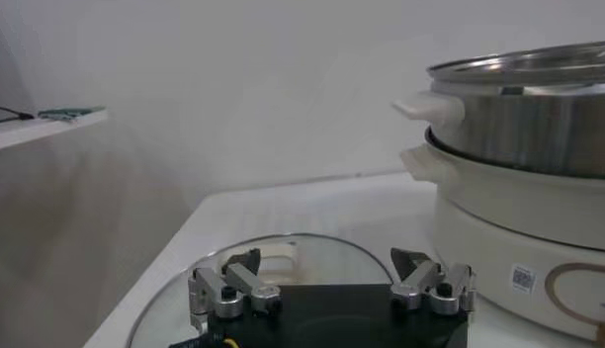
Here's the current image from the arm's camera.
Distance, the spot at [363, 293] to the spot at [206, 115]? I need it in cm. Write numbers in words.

Fifty-seven centimetres.

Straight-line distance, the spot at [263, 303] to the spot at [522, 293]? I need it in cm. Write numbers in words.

Twenty-four centimetres.

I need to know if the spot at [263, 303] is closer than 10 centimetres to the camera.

No.

